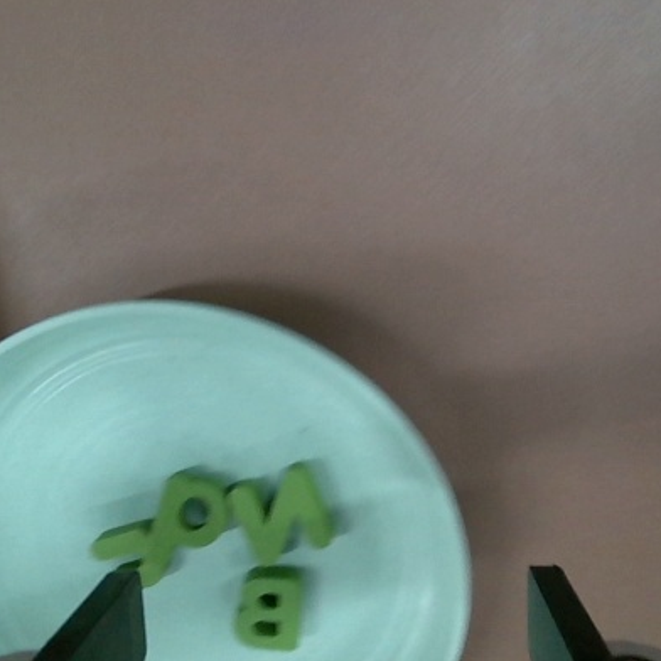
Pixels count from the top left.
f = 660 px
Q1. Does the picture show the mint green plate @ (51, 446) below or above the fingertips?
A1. above

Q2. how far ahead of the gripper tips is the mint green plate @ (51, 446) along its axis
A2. around 7.1 centimetres

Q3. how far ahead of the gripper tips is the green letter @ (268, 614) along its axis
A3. around 6.9 centimetres

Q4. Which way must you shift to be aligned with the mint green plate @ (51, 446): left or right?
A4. left

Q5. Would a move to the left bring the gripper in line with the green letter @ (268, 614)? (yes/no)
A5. yes

